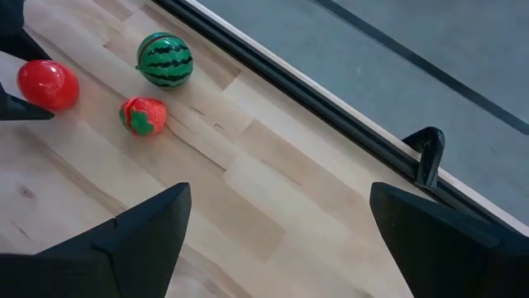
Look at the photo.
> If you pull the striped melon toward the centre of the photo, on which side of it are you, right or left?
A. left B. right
B
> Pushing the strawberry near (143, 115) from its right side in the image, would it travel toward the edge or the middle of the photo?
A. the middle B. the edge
B
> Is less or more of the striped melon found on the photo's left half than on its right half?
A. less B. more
B
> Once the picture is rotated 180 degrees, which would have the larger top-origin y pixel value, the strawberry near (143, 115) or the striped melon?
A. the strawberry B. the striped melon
B
